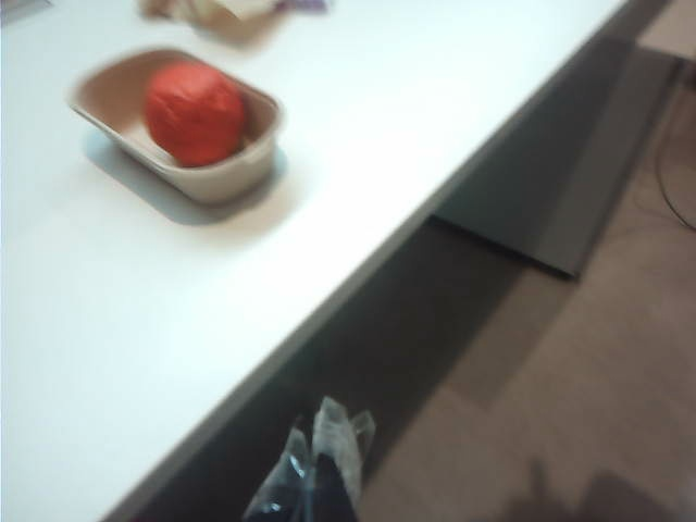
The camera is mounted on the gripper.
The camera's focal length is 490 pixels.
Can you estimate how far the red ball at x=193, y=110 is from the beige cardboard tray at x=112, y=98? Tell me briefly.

Straight line: 12.5cm.

